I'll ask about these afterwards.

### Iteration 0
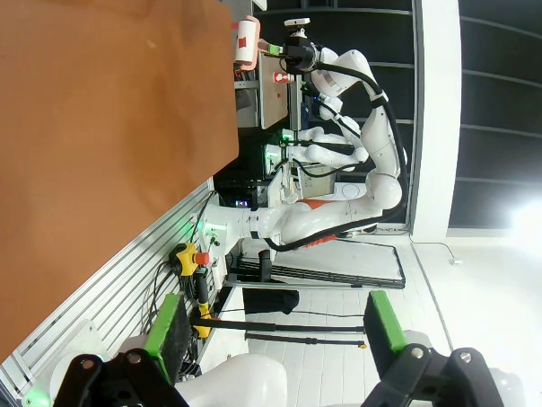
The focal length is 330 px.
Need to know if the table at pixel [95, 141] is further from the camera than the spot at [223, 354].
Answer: no
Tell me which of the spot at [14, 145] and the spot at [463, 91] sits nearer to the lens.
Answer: the spot at [14, 145]
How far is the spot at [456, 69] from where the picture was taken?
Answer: 11.5 feet

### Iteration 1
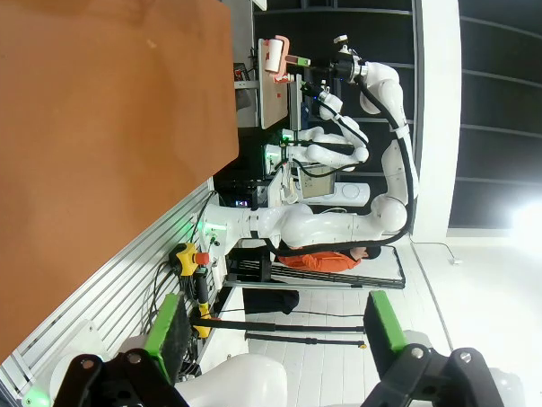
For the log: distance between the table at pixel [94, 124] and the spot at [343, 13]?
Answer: 13.6 feet
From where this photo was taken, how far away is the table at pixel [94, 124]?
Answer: 1.5 feet
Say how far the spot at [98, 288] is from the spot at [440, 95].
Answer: 14.2 feet
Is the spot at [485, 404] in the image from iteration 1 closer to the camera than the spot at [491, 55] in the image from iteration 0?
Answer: yes
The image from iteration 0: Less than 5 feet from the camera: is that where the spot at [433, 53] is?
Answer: no
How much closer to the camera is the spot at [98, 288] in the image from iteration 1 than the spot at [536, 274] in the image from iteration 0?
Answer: 9.0 feet
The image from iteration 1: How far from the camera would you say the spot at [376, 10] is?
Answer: 11.6 feet
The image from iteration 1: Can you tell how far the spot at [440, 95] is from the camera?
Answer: 12.1 feet
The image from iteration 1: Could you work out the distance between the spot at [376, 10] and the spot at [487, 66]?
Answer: 5.6 feet
